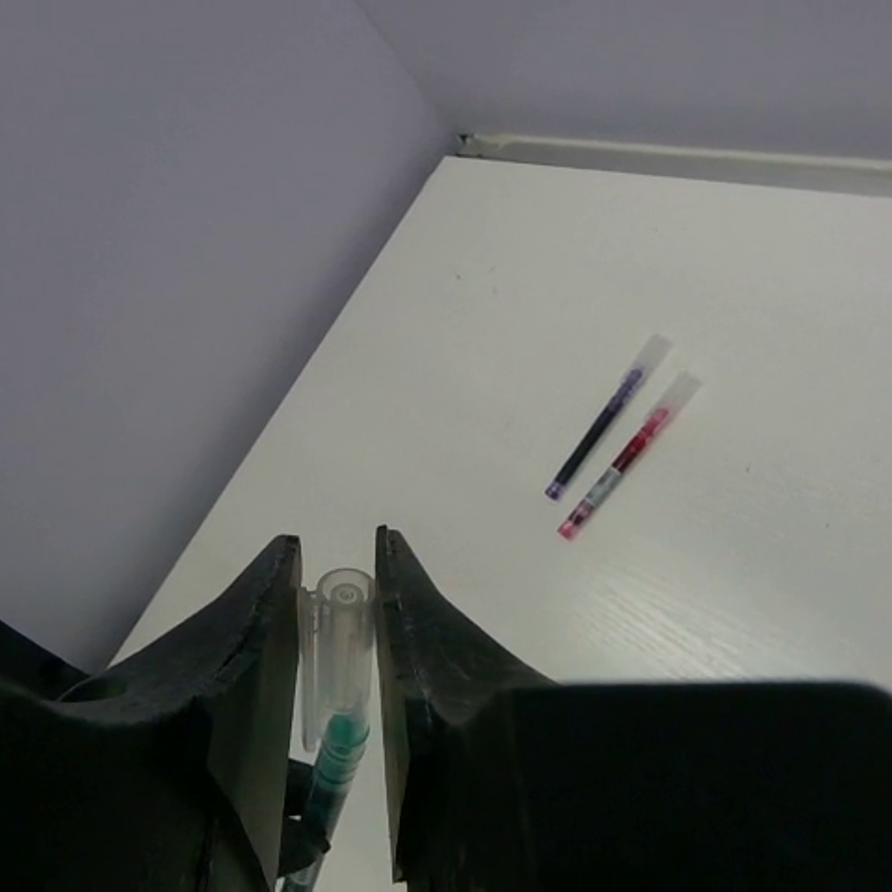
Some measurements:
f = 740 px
Measured along the approach axis, the fingertips are short of the pen near (682, 389) by 270 millimeters.
The lateral correction needed for the pen near (682, 389) is to the right.
